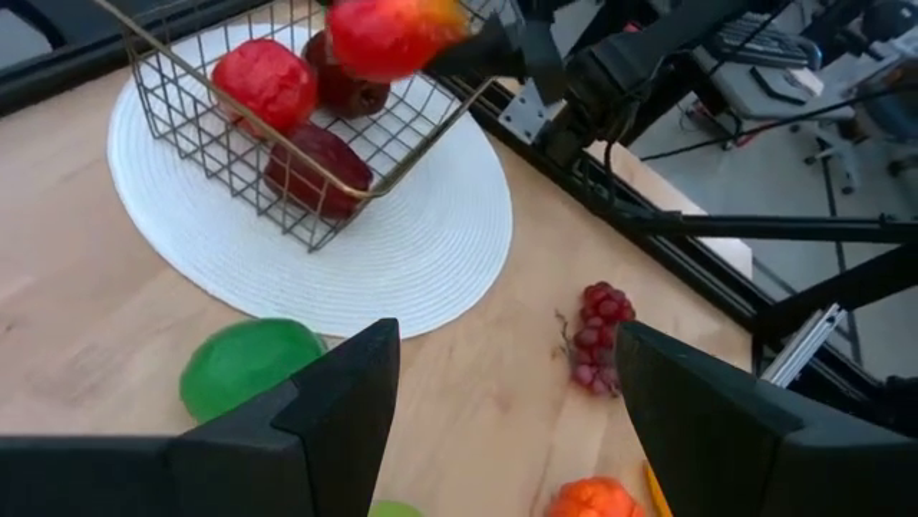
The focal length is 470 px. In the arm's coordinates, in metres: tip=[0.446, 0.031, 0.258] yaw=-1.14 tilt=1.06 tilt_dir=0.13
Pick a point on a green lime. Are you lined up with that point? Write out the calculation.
Green lime: pixel (253, 354)
Going straight down, the gripper lands at: (292, 506)
Error right in the picture ~ -0.049 m
Error up in the picture ~ 0.069 m
Picture right, in the arm's axes = (cos(yaw), sin(yaw)) = (cos(-1.14), sin(-1.14)) = (0.418, -0.909)
Picture up, in the arm's axes = (-sin(yaw), cos(yaw)) = (0.909, 0.418)
Move = error right * picture right + error up * picture up = -0.049 * (0.418, -0.909) + 0.069 * (0.909, 0.418) = (0.042, 0.073) m
Goal = tip + move = (0.446, 0.031) + (0.042, 0.073) = (0.488, 0.104) m
Distance to move = sqrt(0.042**2 + 0.073**2) = 0.084 m
Lined up (within 0.02 m)? 0.084 >= 0.02, so no
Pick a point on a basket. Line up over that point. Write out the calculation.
Basket: pixel (383, 144)
Going straight down, the gripper lands at: (292, 506)
Error right in the picture ~ 0.019 m
Error up in the picture ~ 0.335 m
Picture right, in the arm's axes = (cos(yaw), sin(yaw)) = (cos(-1.14), sin(-1.14)) = (0.418, -0.909)
Picture up, in the arm's axes = (-sin(yaw), cos(yaw)) = (0.909, 0.418)
Move = error right * picture right + error up * picture up = 0.019 * (0.418, -0.909) + 0.335 * (0.909, 0.418) = (0.312, 0.123) m
Goal = tip + move = (0.446, 0.031) + (0.312, 0.123) = (0.758, 0.154) m
Distance to move = sqrt(0.312**2 + 0.123**2) = 0.335 m
Lined up to begin with (within 0.02 m)? 0.335 >= 0.02, so no
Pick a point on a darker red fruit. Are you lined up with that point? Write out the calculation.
Darker red fruit: pixel (352, 98)
Going straight down, the gripper lands at: (292, 506)
Error right in the picture ~ -0.027 m (measured in the arm's xy plane; from this camera angle, the point appears right of the landing spot)
Error up in the picture ~ 0.324 m
Picture right, in the arm's axes = (cos(yaw), sin(yaw)) = (cos(-1.14), sin(-1.14)) = (0.418, -0.909)
Picture up, in the arm's axes = (-sin(yaw), cos(yaw)) = (0.909, 0.418)
Move = error right * picture right + error up * picture up = -0.027 * (0.418, -0.909) + 0.324 * (0.909, 0.418) = (0.283, 0.160) m
Goal = tip + move = (0.446, 0.031) + (0.283, 0.160) = (0.729, 0.191) m
Distance to move = sqrt(0.283**2 + 0.160**2) = 0.325 m
Lined up (within 0.02 m)? 0.325 >= 0.02, so no
